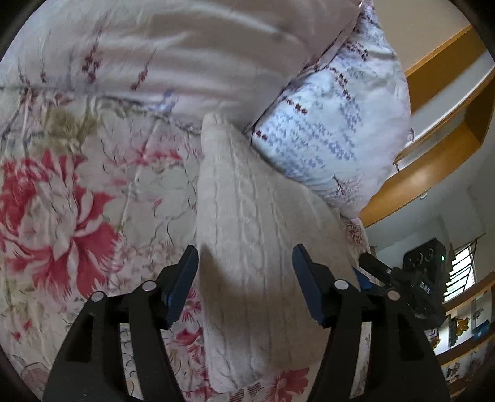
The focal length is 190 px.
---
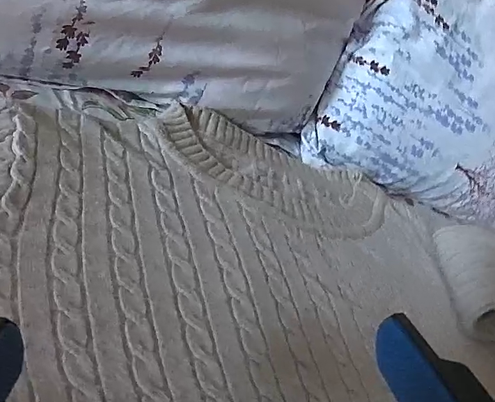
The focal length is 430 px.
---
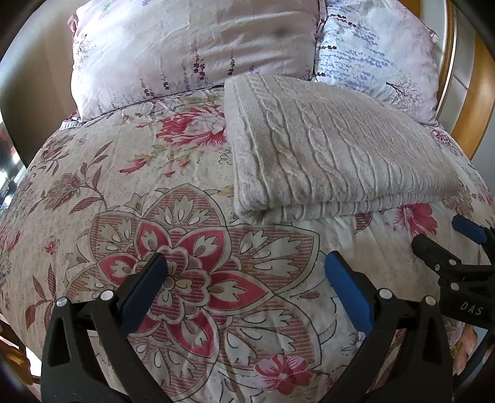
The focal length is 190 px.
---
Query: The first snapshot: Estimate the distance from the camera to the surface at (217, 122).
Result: 20.0 centimetres.
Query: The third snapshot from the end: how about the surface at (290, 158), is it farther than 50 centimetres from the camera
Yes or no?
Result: No.
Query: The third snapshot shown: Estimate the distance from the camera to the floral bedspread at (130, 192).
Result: 15.1 centimetres.
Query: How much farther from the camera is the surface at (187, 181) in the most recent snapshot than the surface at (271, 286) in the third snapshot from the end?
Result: 3.6 centimetres.
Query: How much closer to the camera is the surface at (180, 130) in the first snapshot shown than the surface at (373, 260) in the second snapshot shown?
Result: 10.7 centimetres.
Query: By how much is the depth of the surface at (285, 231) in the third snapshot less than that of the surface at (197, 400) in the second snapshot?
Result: 3.5 centimetres.
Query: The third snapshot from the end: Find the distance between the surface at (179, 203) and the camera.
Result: 15.6 centimetres.
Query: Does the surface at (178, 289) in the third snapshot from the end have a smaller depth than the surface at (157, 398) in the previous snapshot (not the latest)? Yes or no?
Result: Yes.
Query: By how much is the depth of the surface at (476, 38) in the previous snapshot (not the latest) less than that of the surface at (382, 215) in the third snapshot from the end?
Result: 96.4 centimetres.
